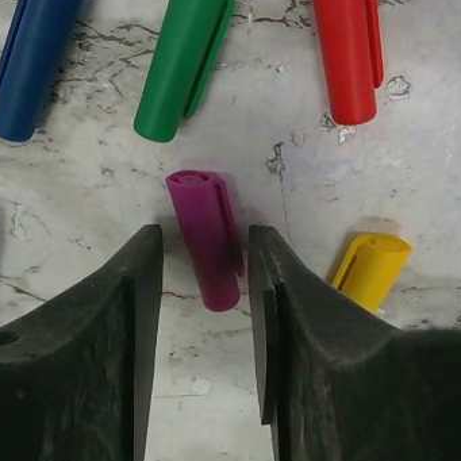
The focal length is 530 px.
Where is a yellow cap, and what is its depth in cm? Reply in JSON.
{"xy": [376, 256], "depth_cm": 14.1}
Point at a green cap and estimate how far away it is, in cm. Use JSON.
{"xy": [202, 6], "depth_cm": 11.7}
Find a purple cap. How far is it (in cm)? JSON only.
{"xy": [198, 193], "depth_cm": 13.5}
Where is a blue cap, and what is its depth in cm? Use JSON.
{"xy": [47, 6], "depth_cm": 11.9}
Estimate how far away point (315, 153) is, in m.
0.14
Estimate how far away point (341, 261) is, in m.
0.15
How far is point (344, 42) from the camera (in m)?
0.12
